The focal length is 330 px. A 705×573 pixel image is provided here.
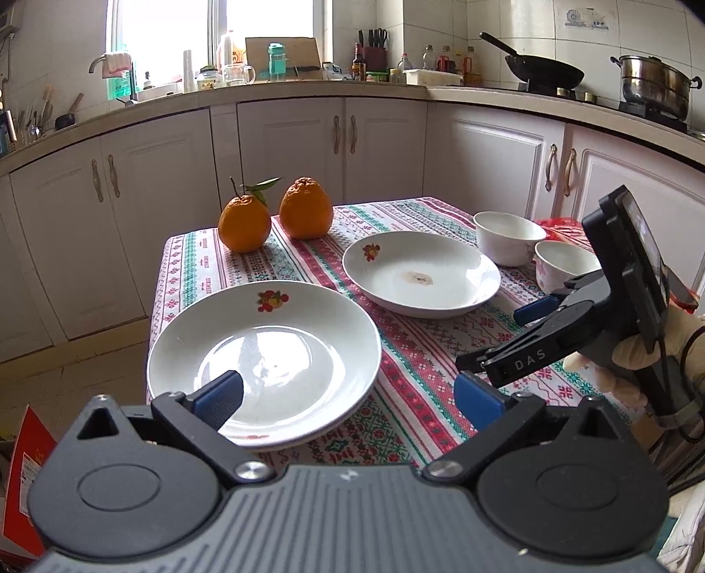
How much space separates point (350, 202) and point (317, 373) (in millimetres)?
1063

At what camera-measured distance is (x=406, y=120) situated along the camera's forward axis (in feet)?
3.748

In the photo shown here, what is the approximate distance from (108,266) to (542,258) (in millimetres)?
1184

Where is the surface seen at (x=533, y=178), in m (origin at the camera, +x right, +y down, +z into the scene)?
(0.560, -0.357, 0.839)

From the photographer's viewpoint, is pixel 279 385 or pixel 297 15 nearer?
pixel 279 385

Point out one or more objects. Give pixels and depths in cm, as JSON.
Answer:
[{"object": "single matching plate", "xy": [421, 273], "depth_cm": 40.5}]

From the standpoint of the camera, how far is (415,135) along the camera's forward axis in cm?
119.7

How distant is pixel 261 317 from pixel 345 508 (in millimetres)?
266

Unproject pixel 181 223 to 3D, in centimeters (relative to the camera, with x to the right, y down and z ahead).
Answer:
(-55.1, -24.0, 96.6)

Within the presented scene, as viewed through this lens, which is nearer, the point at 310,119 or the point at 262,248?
the point at 262,248

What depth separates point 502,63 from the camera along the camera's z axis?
3.831 feet

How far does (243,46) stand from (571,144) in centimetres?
135.8

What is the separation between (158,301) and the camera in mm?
349

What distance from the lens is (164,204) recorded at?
906 millimetres

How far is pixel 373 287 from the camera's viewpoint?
37.3 centimetres

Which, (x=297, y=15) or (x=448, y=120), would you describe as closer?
(x=448, y=120)

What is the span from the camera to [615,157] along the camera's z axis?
1.896ft

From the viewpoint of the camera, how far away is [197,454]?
6.8 centimetres
